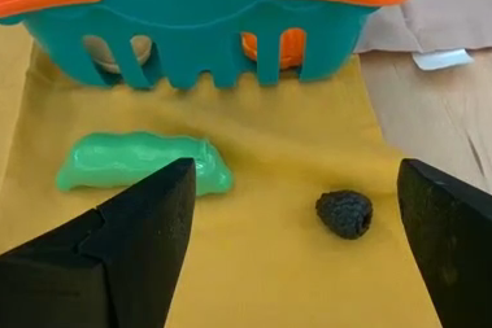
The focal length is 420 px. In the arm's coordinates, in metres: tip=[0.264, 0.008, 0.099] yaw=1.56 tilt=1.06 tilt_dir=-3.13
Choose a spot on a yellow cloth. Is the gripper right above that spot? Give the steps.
Yellow cloth: pixel (275, 279)
Spot straight below the gripper: (291, 299)
Offset right in the picture ≈ -0.007 m
Offset up in the picture ≈ 0.009 m
Picture right, in the arm's axes = (cos(yaw), sin(yaw)) = (cos(1.56), sin(1.56)) = (0.011, 1.000)
Picture up, in the arm's axes = (-sin(yaw), cos(yaw)) = (-1.000, 0.011)
Move = offset right · picture right + offset up · picture up = -0.007 · (0.011, 1.000) + 0.009 · (-1.000, 0.011) = (-0.009, -0.007) m
Target = tip + move = (0.264, 0.008) + (-0.009, -0.007) = (0.255, 0.001) m
Distance to move = √((-0.009)² + (-0.007)²) = 0.011 m
Lined up (within 0.02 m)? 0.011 < 0.02, so yes
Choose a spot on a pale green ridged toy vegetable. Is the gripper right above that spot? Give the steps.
Pale green ridged toy vegetable: pixel (110, 158)
Spot straight below the gripper: (291, 299)
Offset right in the picture ≈ -0.090 m
Offset up in the picture ≈ 0.061 m
Picture right, in the arm's axes = (cos(yaw), sin(yaw)) = (cos(1.56), sin(1.56)) = (0.011, 1.000)
Picture up, in the arm's axes = (-sin(yaw), cos(yaw)) = (-1.000, 0.011)
Move = offset right · picture right + offset up · picture up = -0.090 · (0.011, 1.000) + 0.061 · (-1.000, 0.011) = (-0.062, -0.089) m
Target = tip + move = (0.264, 0.008) + (-0.062, -0.089) = (0.202, -0.081) m
Distance to move = √((-0.062)² + (-0.089)²) = 0.108 m
Lined up (within 0.02 m)? 0.108 ≥ 0.02, so no
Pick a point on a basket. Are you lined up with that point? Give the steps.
Basket: pixel (192, 3)
Spot straight below the gripper: (291, 299)
Offset right in the picture ≈ -0.041 m
Offset up in the picture ≈ 0.100 m
Picture right, in the arm's axes = (cos(yaw), sin(yaw)) = (cos(1.56), sin(1.56)) = (0.011, 1.000)
Picture up, in the arm's axes = (-sin(yaw), cos(yaw)) = (-1.000, 0.011)
Move = offset right · picture right + offset up · picture up = -0.041 · (0.011, 1.000) + 0.100 · (-1.000, 0.011) = (-0.100, -0.040) m
Target = tip + move = (0.264, 0.008) + (-0.100, -0.040) = (0.164, -0.032) m
Distance to move = √((-0.100)² + (-0.040)²) = 0.108 m
Lined up (within 0.02 m)? 0.108 ≥ 0.02, so no
